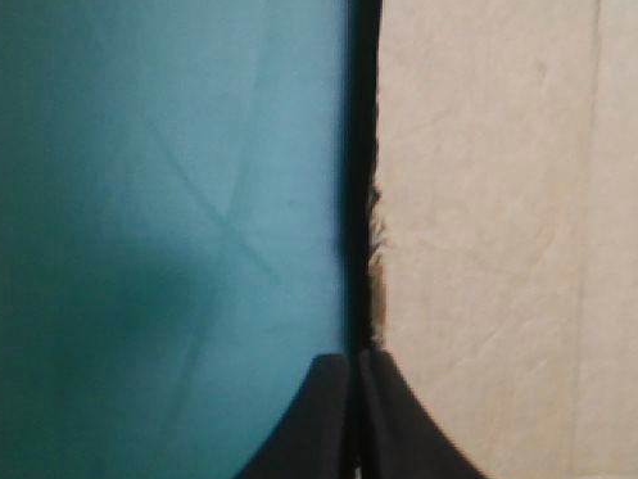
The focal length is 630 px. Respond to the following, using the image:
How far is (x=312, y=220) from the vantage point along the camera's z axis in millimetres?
205

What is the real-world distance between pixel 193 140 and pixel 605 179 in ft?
0.535

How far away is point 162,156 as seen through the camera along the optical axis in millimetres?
188

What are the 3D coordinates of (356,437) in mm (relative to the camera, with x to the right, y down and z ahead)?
(6, 34, 109)

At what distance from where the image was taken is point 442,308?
22.5cm

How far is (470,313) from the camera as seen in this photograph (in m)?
0.229

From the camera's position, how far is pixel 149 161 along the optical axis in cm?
18.6

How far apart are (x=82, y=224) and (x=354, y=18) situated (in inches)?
4.15

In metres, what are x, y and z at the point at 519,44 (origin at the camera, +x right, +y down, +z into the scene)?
(0.074, -0.072, 0.232)

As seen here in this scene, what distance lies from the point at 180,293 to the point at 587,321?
0.160 meters

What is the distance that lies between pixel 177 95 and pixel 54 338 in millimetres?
77

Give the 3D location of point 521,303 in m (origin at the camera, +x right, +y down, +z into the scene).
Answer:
(0.077, 0.024, 0.238)

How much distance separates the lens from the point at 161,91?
18.6 cm

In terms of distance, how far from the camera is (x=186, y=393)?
0.195 m

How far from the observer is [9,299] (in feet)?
0.581

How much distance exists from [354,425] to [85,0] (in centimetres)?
13.8

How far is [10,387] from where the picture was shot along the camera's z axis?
179mm

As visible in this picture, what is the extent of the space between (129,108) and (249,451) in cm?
11.1
